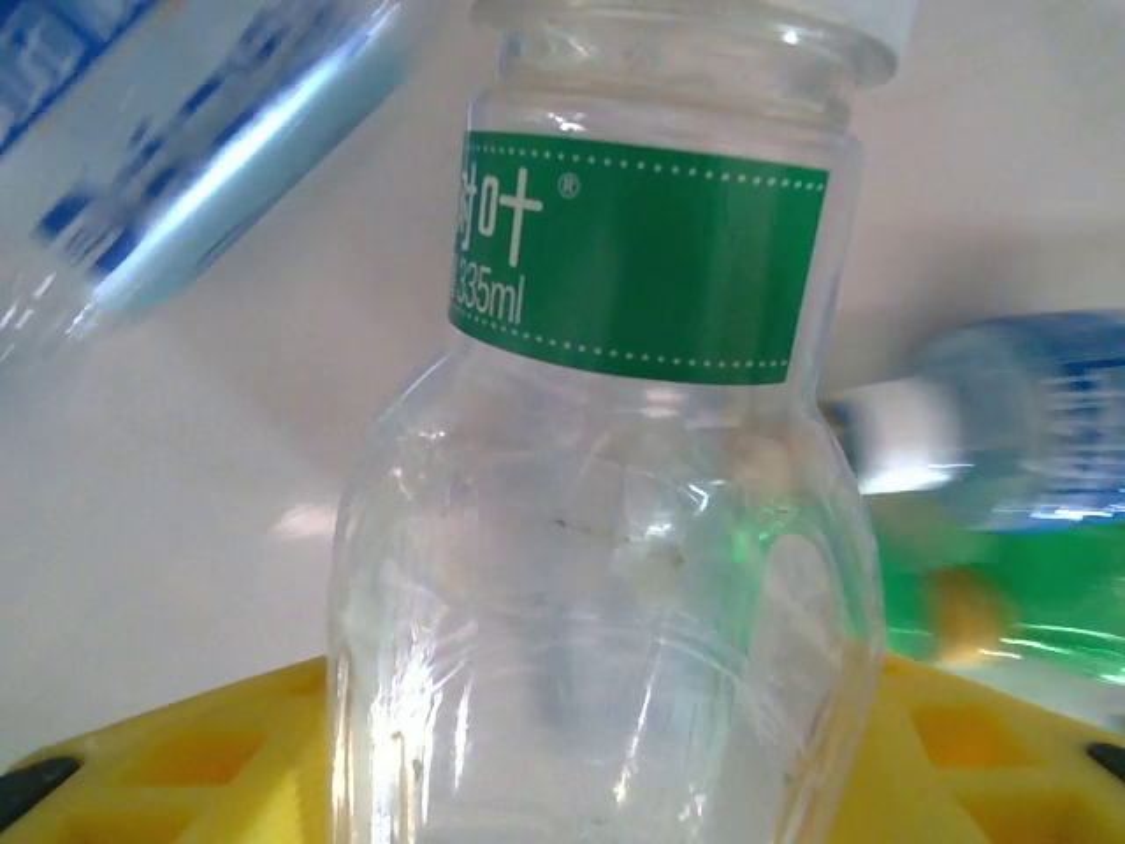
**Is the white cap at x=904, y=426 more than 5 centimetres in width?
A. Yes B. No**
B

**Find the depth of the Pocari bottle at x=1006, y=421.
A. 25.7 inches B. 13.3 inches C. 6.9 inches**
C

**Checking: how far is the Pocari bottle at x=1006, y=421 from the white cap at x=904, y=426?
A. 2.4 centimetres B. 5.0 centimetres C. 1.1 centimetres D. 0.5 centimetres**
A

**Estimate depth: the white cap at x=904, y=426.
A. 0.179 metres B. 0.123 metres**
A

